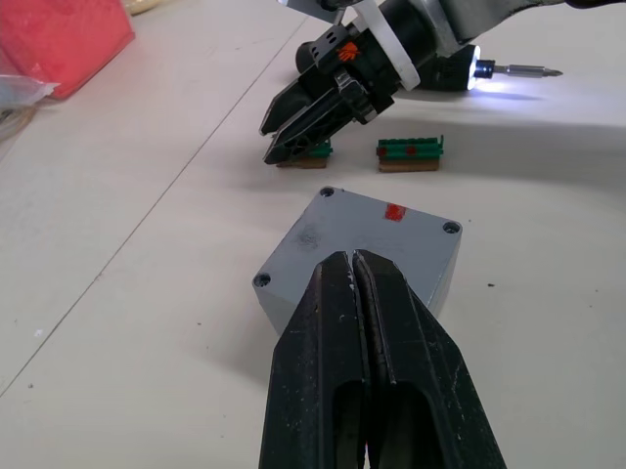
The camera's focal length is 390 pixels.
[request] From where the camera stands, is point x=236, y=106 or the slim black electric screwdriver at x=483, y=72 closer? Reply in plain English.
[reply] The slim black electric screwdriver at x=483, y=72 is closer.
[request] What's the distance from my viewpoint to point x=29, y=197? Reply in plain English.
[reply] 35.5 cm from the camera.
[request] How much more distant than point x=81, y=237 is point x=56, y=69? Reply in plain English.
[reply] 12.4 cm more distance.
